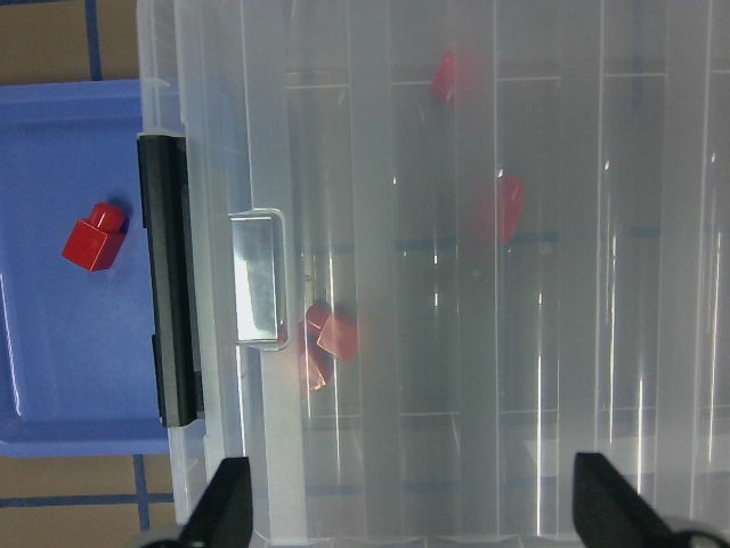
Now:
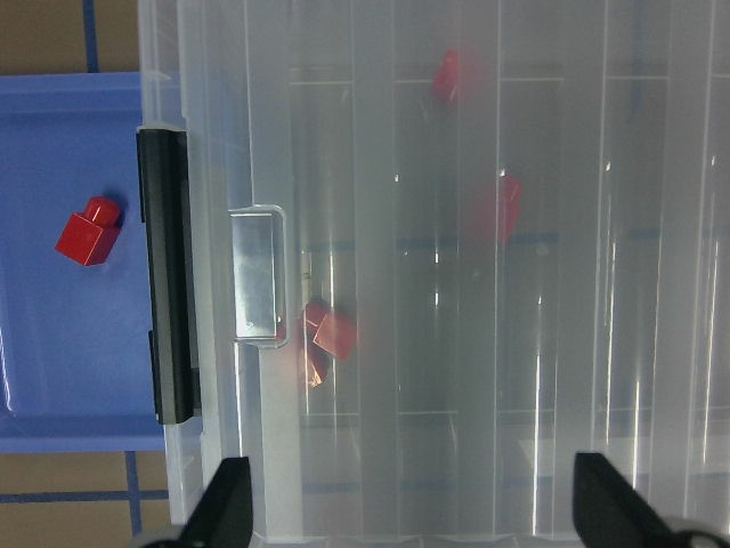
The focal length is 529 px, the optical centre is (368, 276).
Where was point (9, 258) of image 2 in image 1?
[17, 265]
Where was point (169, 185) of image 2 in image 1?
[169, 190]
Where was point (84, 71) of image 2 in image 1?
[88, 79]
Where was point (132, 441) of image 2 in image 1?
[140, 444]
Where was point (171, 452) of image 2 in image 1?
[175, 455]
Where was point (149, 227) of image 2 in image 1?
[151, 232]
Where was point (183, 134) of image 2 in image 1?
[182, 139]
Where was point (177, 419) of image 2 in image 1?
[180, 422]
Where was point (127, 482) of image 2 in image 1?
[135, 485]
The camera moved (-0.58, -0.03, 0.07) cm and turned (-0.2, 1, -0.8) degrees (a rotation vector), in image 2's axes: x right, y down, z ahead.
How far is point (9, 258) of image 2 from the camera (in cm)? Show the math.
In image 1: (17, 265)
Lens distortion: small
With the camera's turn undone = (17, 265) rotated by (0.2, -1, 0.8) degrees = (4, 258)
Parallax in x = 4 - 9 = -5 px, too small to triangulate
Depth ≈ 48.5 cm
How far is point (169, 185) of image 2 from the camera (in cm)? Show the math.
In image 1: (169, 190)
Lens distortion: small
With the camera's turn undone = (169, 190) rotated by (0.2, -1, 0.8) degrees = (160, 185)
Parallax in x = 160 - 169 = -9 px, too small to triangulate
Depth ≈ 30.9 cm
